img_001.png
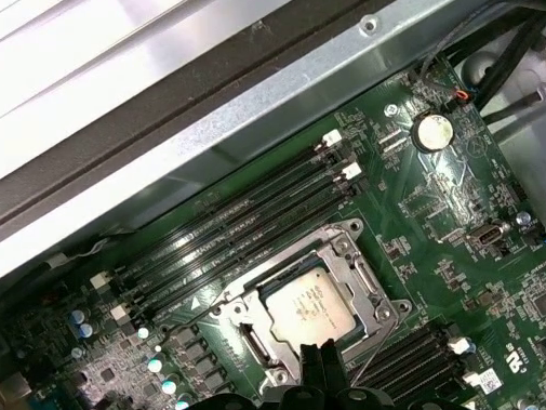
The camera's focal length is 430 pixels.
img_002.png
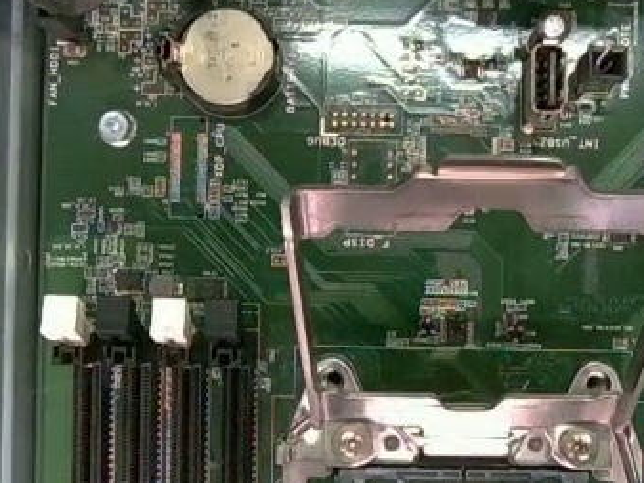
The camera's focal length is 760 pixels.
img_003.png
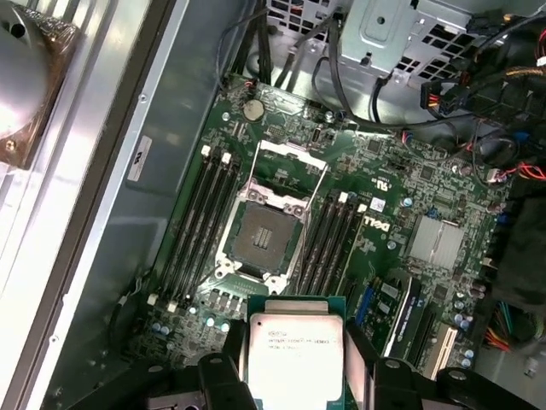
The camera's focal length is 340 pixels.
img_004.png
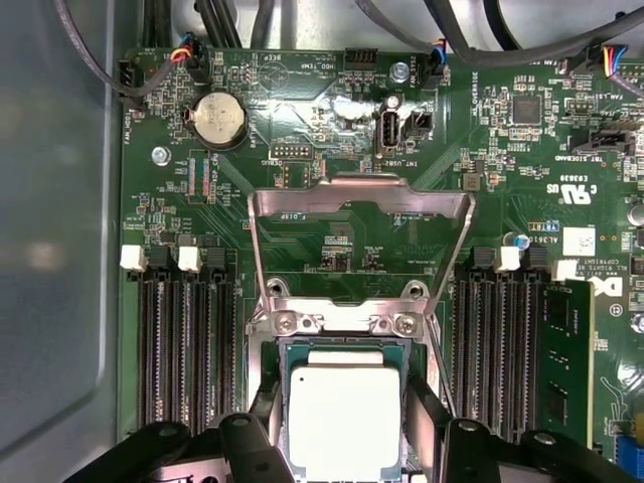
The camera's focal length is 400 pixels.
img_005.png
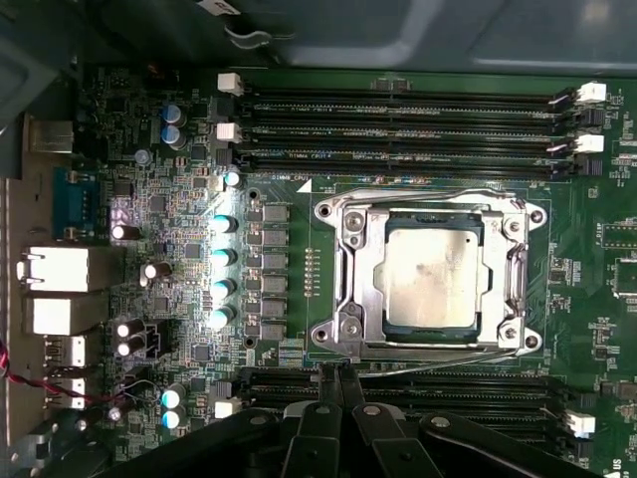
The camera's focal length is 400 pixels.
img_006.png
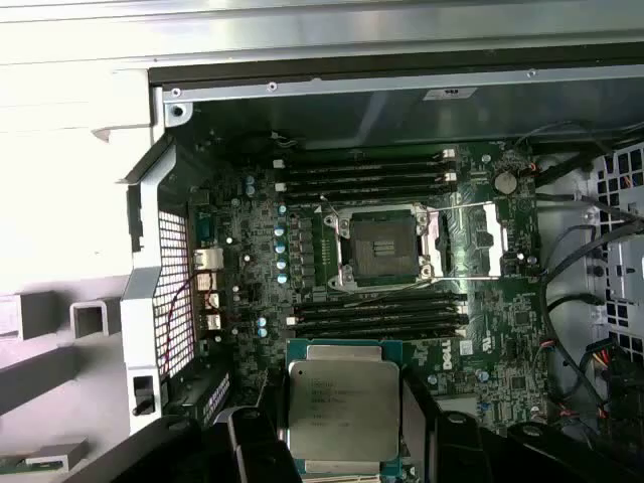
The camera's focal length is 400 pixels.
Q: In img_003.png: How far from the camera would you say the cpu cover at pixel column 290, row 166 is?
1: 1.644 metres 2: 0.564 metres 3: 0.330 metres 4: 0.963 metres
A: 3
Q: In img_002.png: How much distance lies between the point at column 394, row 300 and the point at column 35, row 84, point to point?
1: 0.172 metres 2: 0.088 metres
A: 2
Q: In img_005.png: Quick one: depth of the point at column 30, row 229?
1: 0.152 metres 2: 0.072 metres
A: 1
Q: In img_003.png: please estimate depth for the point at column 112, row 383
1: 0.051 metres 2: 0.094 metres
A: 2
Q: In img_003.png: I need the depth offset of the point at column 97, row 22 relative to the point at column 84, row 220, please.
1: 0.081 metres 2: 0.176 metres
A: 2
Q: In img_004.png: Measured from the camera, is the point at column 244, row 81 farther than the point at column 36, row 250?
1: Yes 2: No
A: 1
